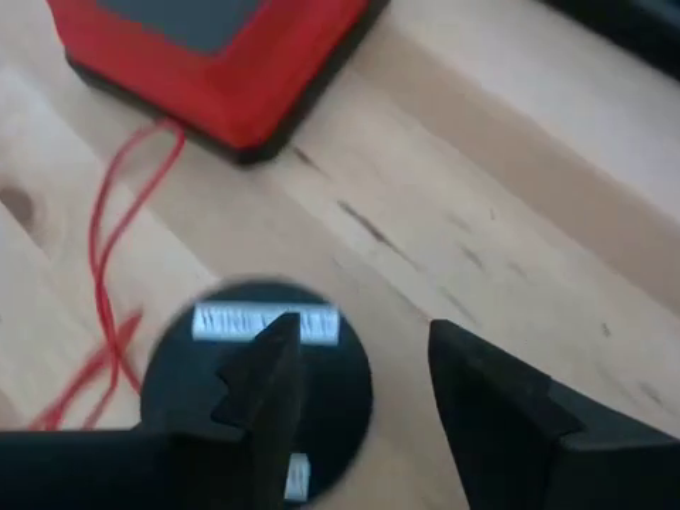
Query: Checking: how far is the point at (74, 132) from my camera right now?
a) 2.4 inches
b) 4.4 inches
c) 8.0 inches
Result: c)
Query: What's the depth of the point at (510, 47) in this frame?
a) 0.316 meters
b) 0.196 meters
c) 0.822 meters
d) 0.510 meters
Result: b)
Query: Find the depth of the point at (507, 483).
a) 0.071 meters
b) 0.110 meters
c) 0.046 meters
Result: a)
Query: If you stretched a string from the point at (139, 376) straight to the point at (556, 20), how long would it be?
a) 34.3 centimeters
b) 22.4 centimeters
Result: b)
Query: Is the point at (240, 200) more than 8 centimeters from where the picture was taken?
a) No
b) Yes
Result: b)
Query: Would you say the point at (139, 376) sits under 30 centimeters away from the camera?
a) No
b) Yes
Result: b)
